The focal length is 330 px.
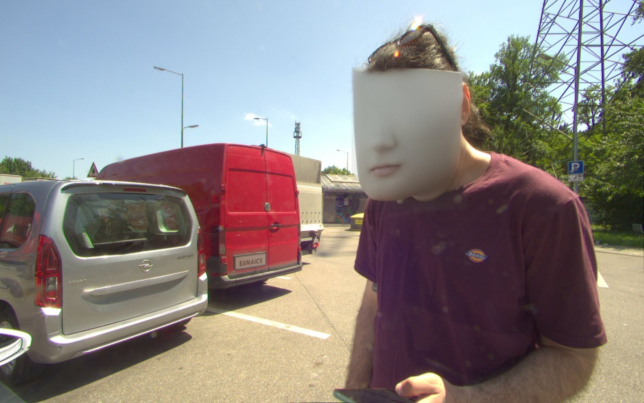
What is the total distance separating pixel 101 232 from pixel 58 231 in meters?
0.32

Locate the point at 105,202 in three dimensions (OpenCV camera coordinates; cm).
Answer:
(-208, -5, 316)

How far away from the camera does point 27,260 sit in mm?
2654

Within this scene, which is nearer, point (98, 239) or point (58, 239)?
point (58, 239)

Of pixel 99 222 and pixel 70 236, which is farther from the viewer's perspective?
pixel 99 222

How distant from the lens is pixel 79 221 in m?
3.04

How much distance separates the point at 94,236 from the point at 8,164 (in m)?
88.3

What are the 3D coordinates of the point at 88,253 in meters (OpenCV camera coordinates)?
(-2.05, 0.38, 2.88)

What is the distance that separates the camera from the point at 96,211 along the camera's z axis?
127 inches

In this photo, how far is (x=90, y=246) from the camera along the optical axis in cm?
302

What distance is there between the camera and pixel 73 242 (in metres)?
2.77

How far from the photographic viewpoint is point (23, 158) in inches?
2692

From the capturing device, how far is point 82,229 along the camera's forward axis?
9.83 ft

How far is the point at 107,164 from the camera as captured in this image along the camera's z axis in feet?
23.8

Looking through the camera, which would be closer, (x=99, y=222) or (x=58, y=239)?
(x=58, y=239)

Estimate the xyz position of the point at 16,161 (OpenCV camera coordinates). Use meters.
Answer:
(-61.71, -9.07, 66.55)

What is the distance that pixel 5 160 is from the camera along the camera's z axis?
213 ft

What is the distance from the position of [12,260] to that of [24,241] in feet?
1.66

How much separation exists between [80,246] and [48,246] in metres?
0.22

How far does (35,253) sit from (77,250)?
29 cm

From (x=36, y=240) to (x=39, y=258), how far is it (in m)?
0.14
